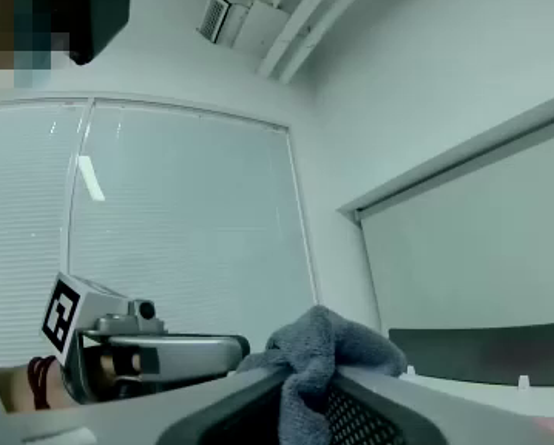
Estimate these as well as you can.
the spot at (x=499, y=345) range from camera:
477 millimeters
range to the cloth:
82 millimeters
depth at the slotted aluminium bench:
slotted aluminium bench not found
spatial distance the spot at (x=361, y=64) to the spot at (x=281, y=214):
880 millimeters
